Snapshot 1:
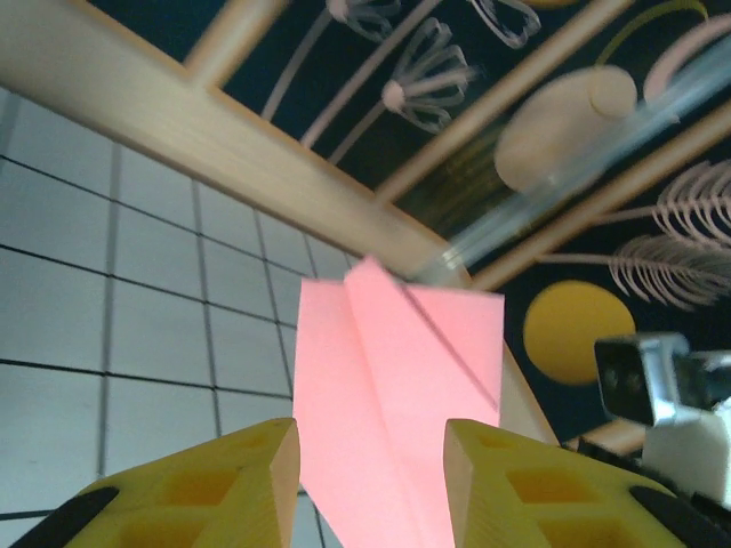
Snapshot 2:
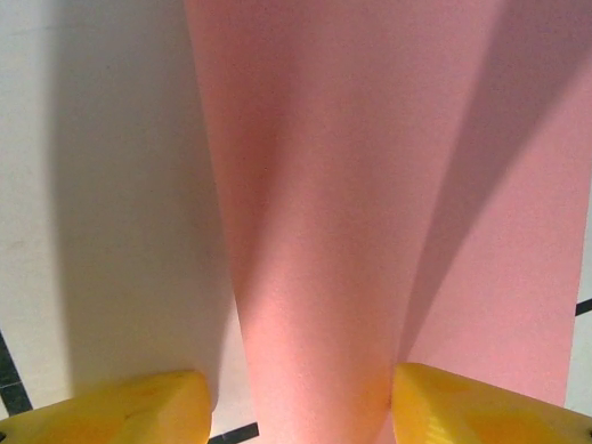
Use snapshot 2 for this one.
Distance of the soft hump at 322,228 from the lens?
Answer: 8.5 cm
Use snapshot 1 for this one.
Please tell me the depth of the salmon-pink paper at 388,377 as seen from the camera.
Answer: 20.7 cm
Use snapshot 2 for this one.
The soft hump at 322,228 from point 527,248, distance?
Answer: 5.6 cm
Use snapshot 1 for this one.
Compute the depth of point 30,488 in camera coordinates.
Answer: 27.9 cm
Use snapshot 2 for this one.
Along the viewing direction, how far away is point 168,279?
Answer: 8.0 cm
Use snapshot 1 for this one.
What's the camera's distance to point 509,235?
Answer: 90.9 cm
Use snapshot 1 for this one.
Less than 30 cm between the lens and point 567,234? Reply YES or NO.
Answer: NO
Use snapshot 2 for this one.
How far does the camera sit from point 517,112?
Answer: 9.5 cm
